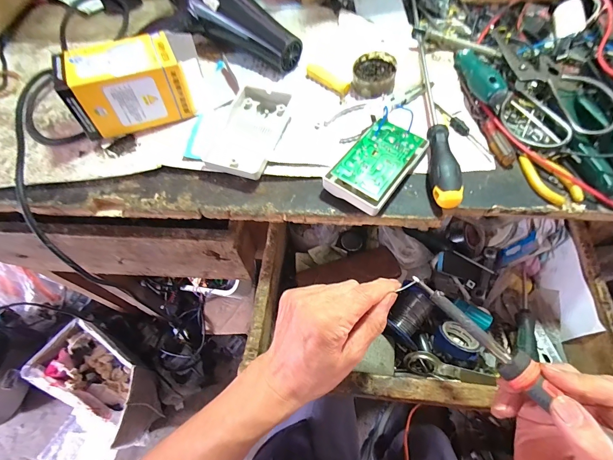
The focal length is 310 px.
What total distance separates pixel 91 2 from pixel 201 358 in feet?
2.85

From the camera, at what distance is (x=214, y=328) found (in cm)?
88.3

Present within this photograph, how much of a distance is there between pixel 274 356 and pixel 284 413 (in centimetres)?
4.6

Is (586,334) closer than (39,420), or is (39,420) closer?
(586,334)

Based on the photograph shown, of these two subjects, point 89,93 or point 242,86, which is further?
point 242,86

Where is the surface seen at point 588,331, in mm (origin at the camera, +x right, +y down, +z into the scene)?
(321, 115, 352)

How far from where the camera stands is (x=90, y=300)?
0.94 m

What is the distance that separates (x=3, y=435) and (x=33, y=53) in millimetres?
1042

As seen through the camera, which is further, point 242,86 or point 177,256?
point 177,256

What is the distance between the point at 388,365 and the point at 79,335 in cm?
90.8

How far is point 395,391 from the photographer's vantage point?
0.987 ft

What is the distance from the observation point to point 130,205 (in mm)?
318

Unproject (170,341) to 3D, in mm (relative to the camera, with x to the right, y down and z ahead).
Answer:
(-411, 336, 923)

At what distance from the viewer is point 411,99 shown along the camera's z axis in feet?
1.26

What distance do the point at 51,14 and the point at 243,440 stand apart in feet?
2.23

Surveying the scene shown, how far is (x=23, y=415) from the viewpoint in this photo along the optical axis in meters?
0.90

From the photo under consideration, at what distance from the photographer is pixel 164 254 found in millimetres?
417

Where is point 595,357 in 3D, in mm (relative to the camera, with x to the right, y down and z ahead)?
(319, 141, 340)

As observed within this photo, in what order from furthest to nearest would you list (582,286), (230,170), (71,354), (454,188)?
1. (71,354)
2. (582,286)
3. (230,170)
4. (454,188)

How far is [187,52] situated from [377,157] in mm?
258

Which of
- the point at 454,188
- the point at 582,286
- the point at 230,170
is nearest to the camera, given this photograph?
the point at 454,188

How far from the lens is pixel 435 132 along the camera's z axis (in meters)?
0.33

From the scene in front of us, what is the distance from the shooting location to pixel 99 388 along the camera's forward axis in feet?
2.71
